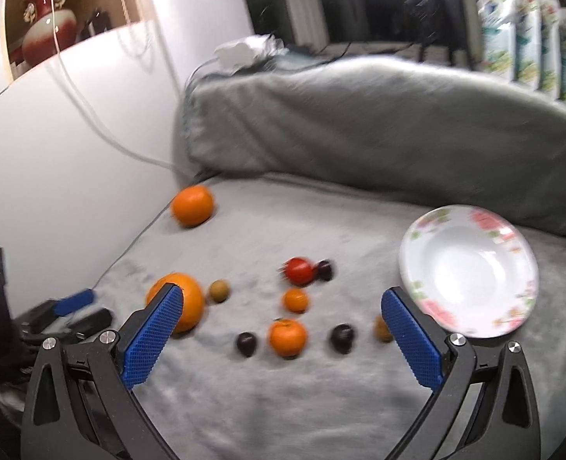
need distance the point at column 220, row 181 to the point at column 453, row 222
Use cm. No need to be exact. 43
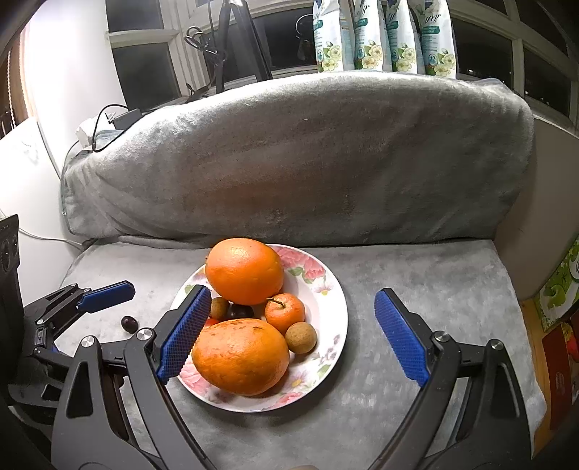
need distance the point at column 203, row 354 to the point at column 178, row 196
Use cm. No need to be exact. 19
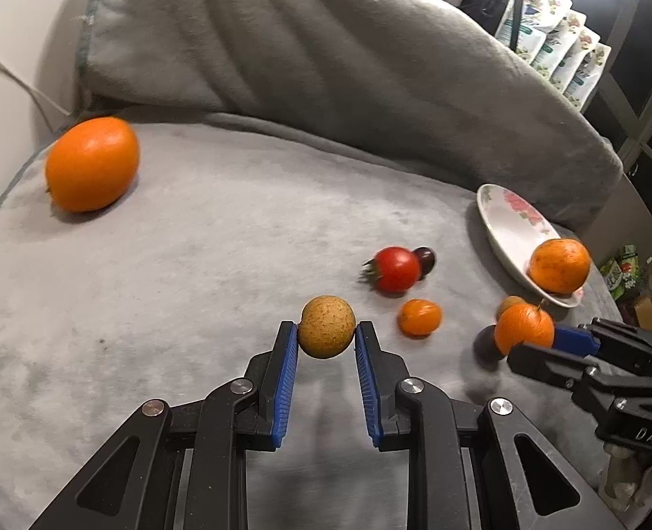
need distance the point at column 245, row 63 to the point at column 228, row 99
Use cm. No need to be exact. 4
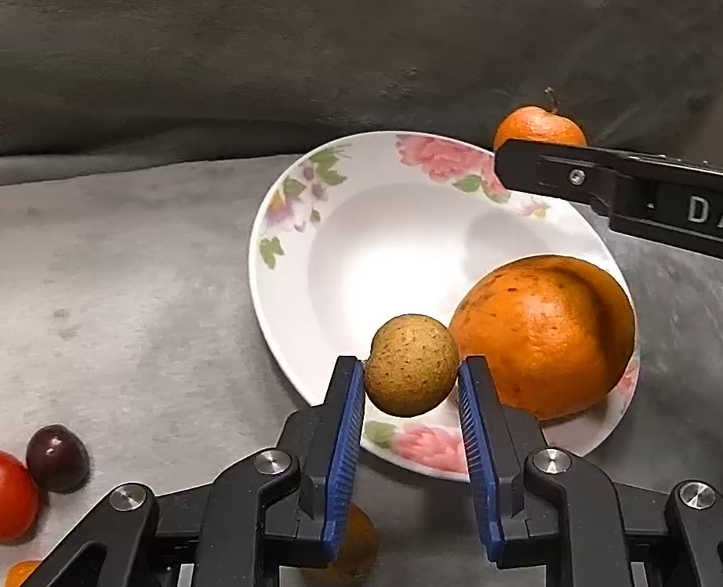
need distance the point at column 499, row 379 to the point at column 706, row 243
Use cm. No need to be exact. 8
